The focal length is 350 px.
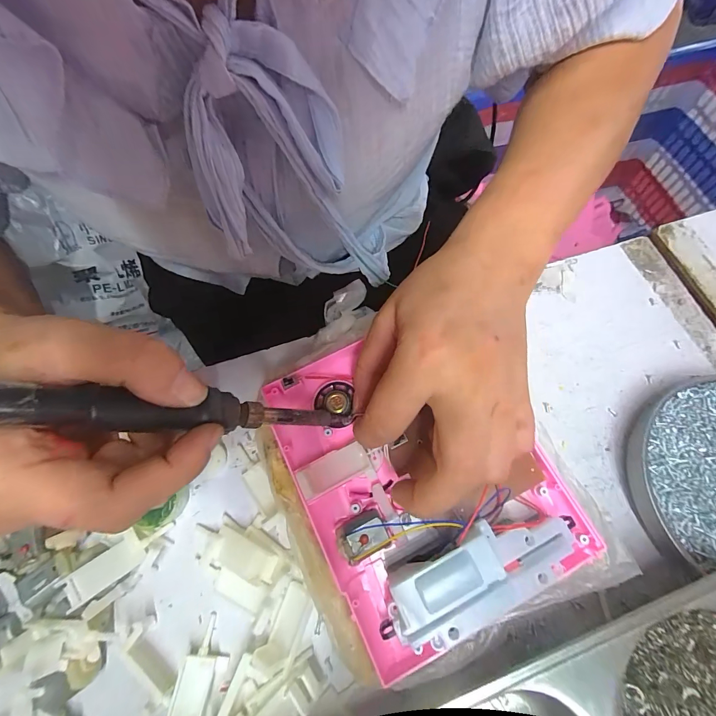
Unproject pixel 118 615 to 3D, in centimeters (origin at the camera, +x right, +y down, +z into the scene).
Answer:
(-14.5, 15.6, 21.5)

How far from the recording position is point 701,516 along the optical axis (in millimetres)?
201

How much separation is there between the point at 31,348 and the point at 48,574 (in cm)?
16.4

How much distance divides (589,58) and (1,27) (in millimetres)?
301

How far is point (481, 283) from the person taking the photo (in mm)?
172

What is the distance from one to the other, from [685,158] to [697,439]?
43.91 inches

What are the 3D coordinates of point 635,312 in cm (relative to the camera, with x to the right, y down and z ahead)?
(22.1, -3.6, 27.0)

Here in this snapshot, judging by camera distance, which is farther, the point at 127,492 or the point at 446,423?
the point at 446,423

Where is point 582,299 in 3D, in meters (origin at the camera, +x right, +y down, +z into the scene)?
(0.180, -0.047, 0.274)

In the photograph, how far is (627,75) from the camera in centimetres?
22.1

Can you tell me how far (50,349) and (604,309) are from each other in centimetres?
33.9

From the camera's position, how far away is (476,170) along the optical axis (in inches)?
16.55

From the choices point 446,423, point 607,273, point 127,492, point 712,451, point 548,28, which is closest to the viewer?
point 127,492

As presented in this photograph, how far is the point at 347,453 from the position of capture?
20.3 centimetres

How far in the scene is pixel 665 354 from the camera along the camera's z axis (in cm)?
25.7

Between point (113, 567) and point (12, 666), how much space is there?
0.06 meters

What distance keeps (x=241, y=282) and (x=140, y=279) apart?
0.59 meters

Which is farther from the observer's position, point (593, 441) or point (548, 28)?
point (593, 441)

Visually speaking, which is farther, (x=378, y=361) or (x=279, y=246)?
(x=279, y=246)

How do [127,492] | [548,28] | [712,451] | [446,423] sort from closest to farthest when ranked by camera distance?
1. [127,492]
2. [446,423]
3. [548,28]
4. [712,451]

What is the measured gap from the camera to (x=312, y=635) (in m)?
0.21

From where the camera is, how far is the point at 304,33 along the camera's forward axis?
15.6 centimetres

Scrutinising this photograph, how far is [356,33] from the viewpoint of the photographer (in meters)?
0.16
